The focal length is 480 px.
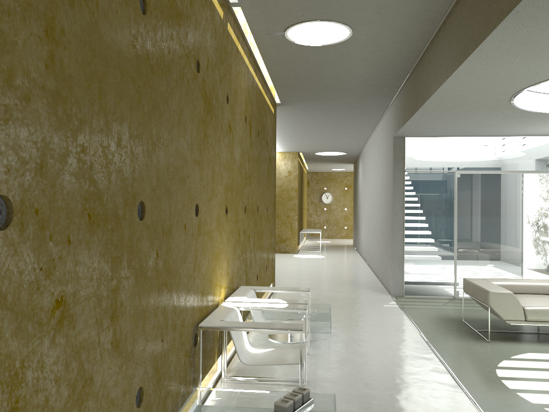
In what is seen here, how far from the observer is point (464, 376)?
4196 mm

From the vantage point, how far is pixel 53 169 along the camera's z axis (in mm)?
1551

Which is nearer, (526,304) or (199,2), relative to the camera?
(199,2)

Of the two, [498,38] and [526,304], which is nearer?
[498,38]

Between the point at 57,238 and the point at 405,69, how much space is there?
5585mm

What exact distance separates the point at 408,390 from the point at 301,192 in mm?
14083

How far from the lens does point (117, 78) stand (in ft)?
6.64

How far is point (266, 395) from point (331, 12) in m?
3.38

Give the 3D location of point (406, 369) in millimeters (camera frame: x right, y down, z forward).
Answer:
(1209, 1499, 4351)

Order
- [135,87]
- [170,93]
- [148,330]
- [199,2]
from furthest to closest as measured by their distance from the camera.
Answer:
[199,2] → [170,93] → [148,330] → [135,87]

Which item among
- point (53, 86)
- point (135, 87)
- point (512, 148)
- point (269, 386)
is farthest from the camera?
point (512, 148)

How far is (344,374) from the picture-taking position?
166 inches

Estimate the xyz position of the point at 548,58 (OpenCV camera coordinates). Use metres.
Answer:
(2.22, -1.20, 3.86)

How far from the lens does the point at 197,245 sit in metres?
3.30

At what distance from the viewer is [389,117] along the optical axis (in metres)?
8.59

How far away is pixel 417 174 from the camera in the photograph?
8.03 metres

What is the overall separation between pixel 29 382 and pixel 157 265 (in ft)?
3.66

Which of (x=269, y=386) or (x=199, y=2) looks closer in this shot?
(x=199, y=2)

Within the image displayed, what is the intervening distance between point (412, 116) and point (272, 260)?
3328 mm

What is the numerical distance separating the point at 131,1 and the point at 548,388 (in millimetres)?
4191

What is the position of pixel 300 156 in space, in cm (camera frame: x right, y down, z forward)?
(92, -174, 1682)

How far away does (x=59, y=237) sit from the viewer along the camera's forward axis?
1.59 m

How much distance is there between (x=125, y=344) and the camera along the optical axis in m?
2.12
